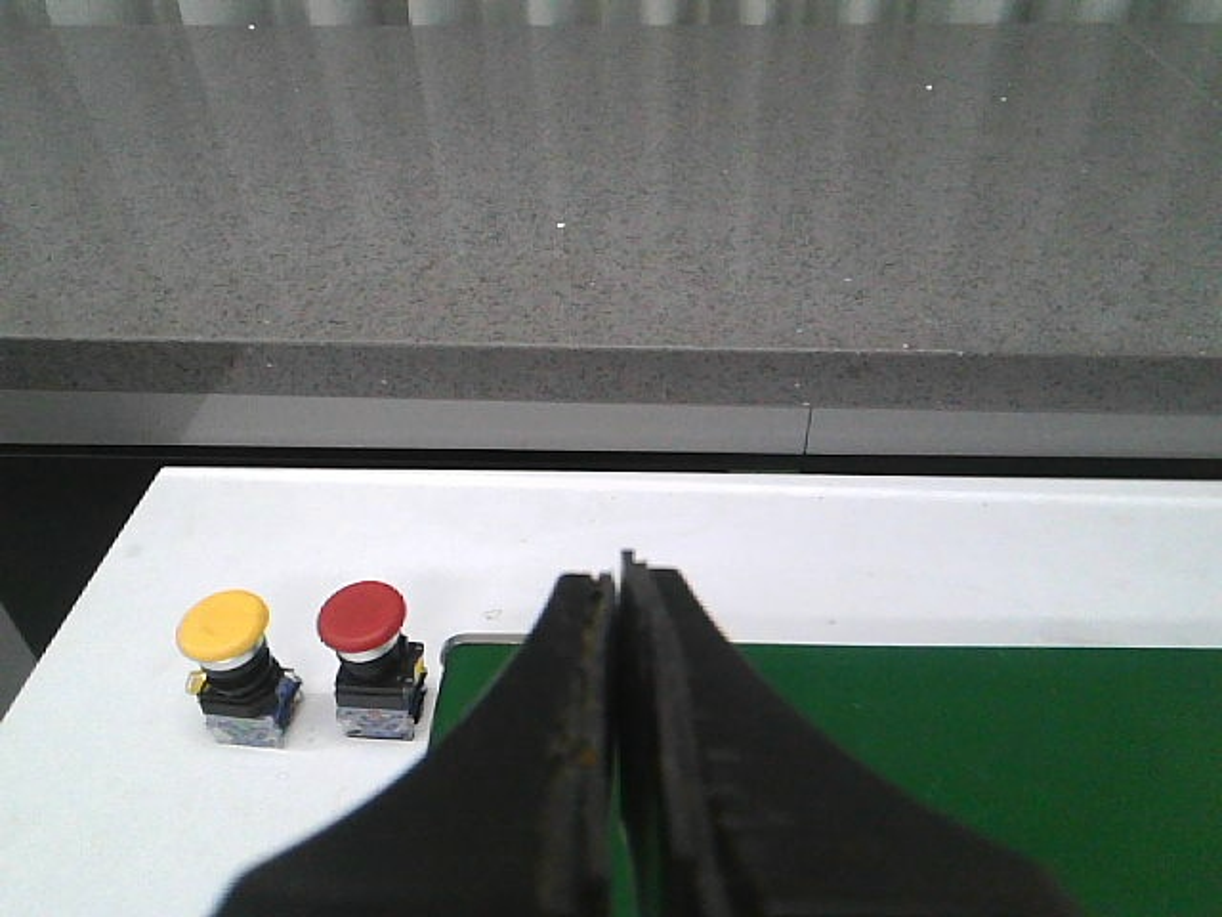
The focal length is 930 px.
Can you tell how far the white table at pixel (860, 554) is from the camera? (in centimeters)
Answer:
Maybe 54 centimeters.
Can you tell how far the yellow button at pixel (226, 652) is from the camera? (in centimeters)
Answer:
Maybe 41 centimeters.
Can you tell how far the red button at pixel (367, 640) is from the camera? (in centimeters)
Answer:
Maybe 41 centimeters.
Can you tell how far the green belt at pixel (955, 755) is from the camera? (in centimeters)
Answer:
Maybe 36 centimeters.
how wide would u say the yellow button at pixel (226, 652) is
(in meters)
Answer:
roughly 0.04 meters
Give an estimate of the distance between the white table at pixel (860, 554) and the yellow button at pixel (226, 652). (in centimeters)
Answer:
approx 34 centimeters
